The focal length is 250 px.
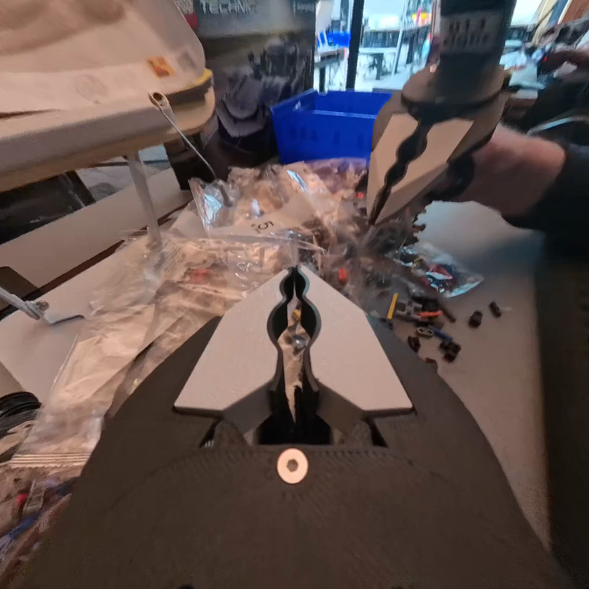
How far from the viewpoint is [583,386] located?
0.186 m

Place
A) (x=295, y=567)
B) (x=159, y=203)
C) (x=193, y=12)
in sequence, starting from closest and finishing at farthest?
(x=295, y=567) < (x=193, y=12) < (x=159, y=203)

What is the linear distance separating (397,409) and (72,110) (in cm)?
24.1

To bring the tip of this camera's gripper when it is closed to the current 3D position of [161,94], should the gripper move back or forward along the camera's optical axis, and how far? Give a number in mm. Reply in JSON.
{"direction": "forward", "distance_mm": 38}

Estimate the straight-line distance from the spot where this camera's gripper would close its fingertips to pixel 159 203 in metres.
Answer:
0.411

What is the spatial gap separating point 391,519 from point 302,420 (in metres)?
0.162

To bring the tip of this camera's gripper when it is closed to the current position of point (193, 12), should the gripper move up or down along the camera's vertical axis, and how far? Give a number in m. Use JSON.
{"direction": "up", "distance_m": 0.360}

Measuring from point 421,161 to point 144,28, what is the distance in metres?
0.241

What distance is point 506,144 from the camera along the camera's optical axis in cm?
22.1

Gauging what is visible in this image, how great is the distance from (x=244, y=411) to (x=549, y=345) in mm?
289

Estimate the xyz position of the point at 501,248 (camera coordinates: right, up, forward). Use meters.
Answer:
(0.274, 0.061, 0.327)

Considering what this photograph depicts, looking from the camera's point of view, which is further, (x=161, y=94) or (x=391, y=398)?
(x=161, y=94)

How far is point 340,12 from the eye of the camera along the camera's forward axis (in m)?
3.664

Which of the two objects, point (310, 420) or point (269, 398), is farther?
point (310, 420)

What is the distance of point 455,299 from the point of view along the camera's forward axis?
27.2 centimetres

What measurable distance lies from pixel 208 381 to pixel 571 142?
1.967 feet

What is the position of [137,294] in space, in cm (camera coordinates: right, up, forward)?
(-16.9, 0.0, 26.6)

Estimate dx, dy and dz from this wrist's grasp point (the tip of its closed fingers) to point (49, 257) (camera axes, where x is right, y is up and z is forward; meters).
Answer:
(-0.349, 0.037, 0.199)

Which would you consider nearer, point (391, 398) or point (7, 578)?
point (391, 398)

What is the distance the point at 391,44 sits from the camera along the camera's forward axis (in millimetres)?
4358

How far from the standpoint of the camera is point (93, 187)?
6.897ft

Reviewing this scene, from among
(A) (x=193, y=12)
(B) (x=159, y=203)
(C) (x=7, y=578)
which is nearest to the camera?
(C) (x=7, y=578)

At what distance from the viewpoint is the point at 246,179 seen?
16.63 inches

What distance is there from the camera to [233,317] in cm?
9.5

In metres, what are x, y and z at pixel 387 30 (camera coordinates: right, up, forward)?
(1.596, 4.505, 4.222)

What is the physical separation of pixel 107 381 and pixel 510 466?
0.318m

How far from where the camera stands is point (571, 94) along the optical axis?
1.193 metres
